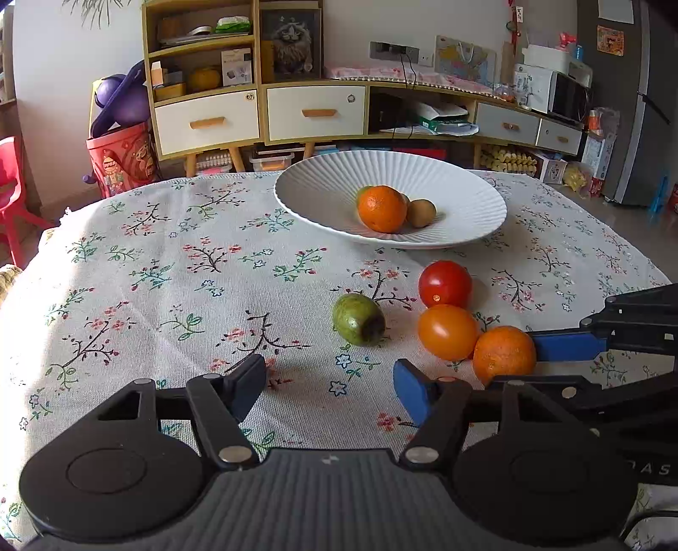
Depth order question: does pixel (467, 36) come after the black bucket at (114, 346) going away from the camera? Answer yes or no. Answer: I'd need a view that shows the black bucket, and this one doesn't.
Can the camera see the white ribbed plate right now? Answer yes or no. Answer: yes
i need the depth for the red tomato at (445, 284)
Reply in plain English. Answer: Roughly 18.5 centimetres.
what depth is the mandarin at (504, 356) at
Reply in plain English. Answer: Close to 13.4 centimetres.
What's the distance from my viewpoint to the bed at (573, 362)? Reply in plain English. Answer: There isn't a bed in this view.
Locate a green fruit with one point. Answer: (358, 318)
